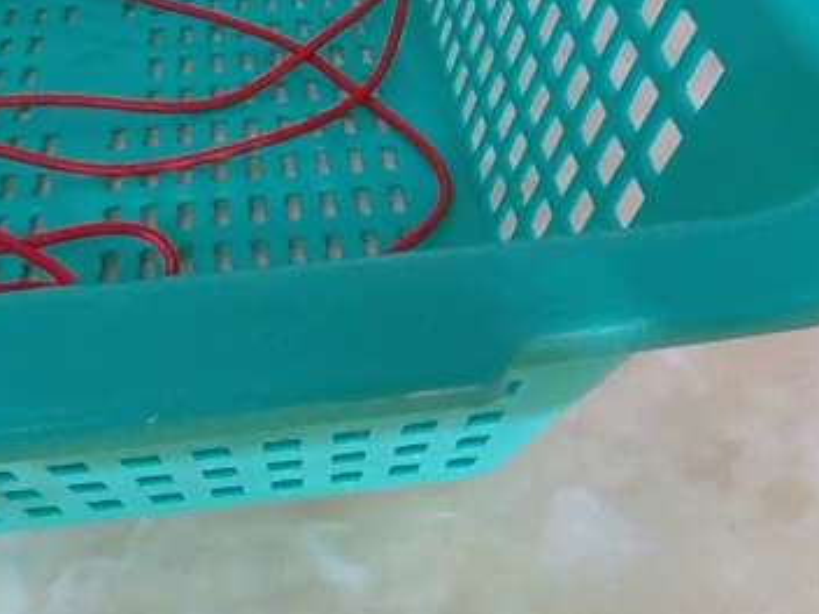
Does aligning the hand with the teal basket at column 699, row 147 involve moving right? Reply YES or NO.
YES
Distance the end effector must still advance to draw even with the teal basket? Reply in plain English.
Something like 5.8 cm.
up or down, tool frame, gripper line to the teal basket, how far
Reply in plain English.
Estimate: 1.9 cm up.
